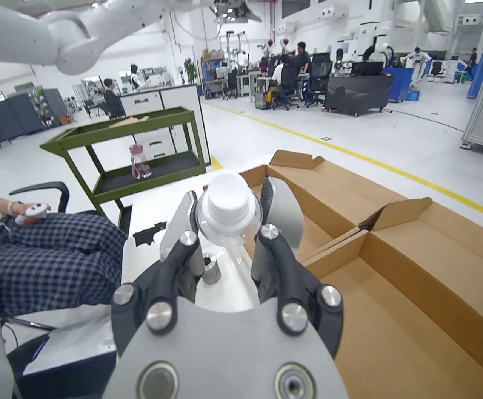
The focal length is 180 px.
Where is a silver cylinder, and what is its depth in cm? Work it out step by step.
Position in the image: (212, 274)
Edges: (211, 253), (211, 284)
Apparent span = 284 - 253 = 31 px
True span ≈ 6.1 cm
Depth = focal length × true span / apparent span = 180 × 6.1 / 31 = 35.4 cm
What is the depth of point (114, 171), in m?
1.18
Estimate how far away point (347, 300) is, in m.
0.29
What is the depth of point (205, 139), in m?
2.04
